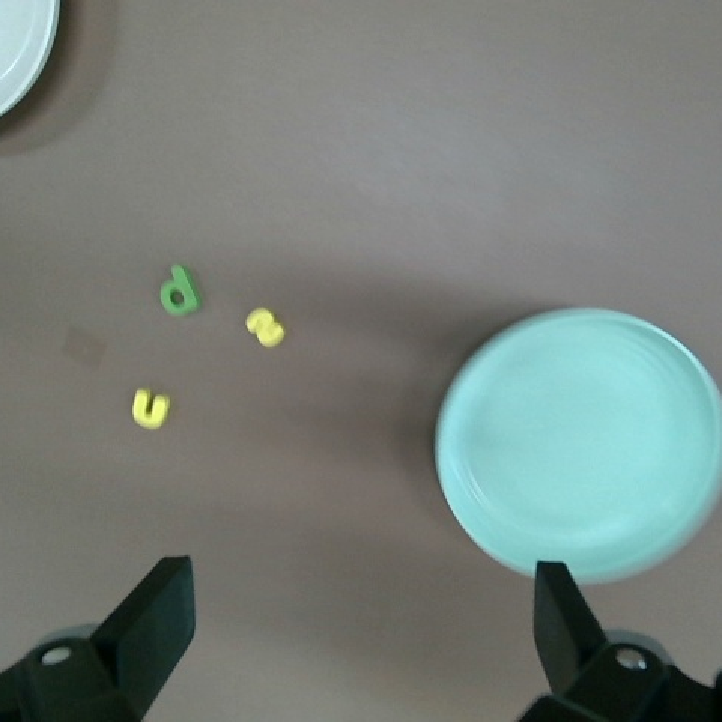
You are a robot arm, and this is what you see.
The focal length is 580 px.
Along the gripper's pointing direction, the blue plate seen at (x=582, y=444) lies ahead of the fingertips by 9.9 in.
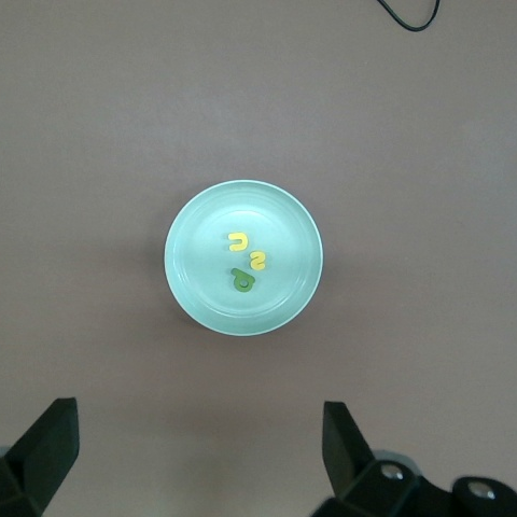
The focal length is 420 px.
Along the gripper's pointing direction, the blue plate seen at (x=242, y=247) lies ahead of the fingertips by 15.0 in.
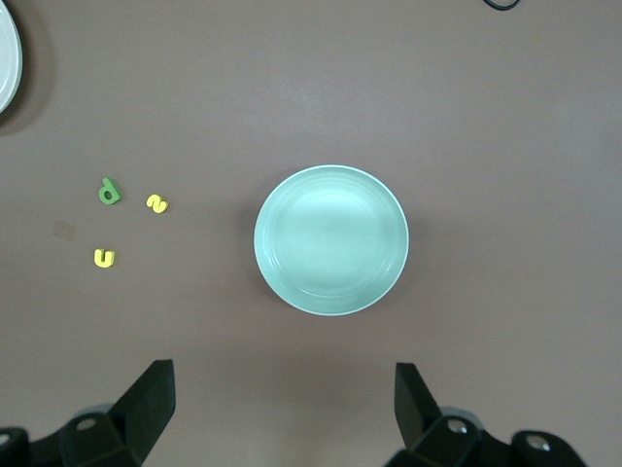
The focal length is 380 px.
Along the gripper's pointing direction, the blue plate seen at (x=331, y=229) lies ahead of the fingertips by 13.3 in.
